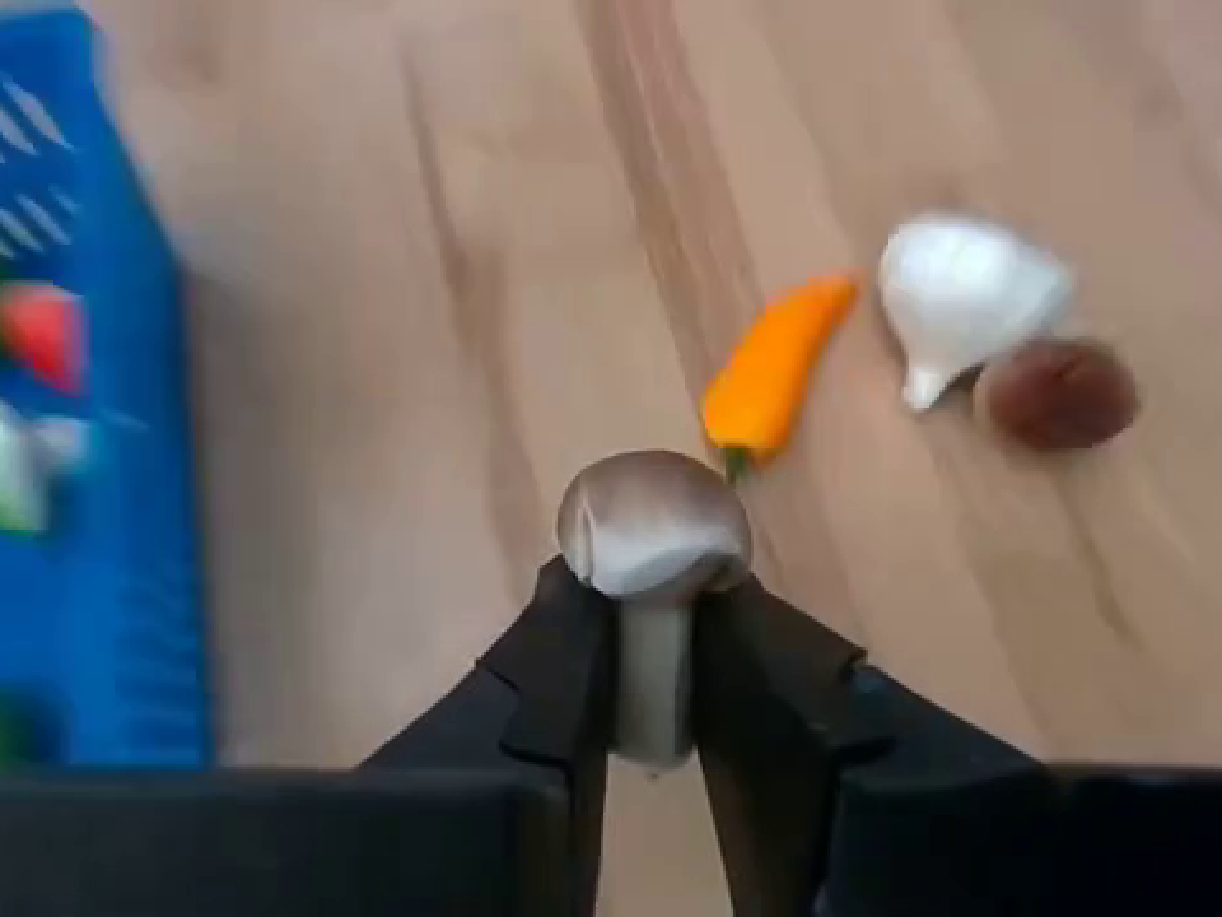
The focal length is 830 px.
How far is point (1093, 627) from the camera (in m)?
0.164
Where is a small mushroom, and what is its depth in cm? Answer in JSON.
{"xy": [650, 513], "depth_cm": 8.3}
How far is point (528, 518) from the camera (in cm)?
17.4
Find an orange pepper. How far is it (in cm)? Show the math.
Position in the image: (757, 390)
Edges: (737, 351), (809, 385)
Size in pixels = sqrt((809 - 737)^2 + (385 - 351)^2) = 80 px
Physical size ≈ 1.6 cm
Distance from the camera = focal length * physical size / size in pixels = 830 * 1.6 / 80 = 16.6 cm
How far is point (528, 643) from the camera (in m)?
0.079
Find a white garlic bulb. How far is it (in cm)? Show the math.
Position in the image: (973, 284)
Edges: (912, 219), (999, 353)
Size in pixels = sqrt((999 - 912)^2 + (353 - 219)^2) = 160 px
Physical size ≈ 3.3 cm
Distance from the camera = focal length * physical size / size in pixels = 830 * 3.3 / 160 = 17.1 cm
